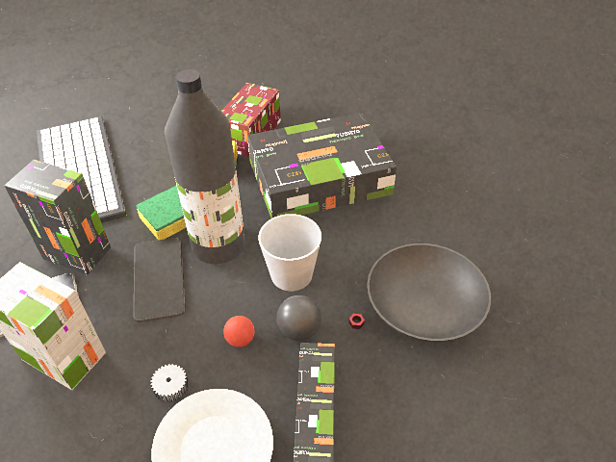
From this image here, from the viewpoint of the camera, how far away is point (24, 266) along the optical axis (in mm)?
713

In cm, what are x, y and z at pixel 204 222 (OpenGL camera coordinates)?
(-15.2, 1.2, -83.4)

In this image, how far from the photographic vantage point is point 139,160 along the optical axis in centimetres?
108.0

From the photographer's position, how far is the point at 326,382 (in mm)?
715

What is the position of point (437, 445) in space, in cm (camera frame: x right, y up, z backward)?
(15.8, -26.1, -70.2)

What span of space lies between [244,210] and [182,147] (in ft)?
0.870

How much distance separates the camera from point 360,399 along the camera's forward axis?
2.436 ft

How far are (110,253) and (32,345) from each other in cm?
24.5

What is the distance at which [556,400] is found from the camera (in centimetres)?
74.1

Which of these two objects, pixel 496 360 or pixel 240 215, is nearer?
pixel 496 360

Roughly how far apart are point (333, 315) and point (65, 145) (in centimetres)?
63.1

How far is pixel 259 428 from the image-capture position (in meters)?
0.704

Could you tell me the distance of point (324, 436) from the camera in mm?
668

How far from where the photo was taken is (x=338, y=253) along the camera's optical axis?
3.002 feet

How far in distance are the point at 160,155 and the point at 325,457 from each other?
66.9cm

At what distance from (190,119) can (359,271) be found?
35.0 centimetres

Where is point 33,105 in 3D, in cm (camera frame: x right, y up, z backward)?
(-59.0, 27.0, -121.0)

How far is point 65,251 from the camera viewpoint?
0.861 metres

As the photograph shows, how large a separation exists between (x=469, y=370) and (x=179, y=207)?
0.517m
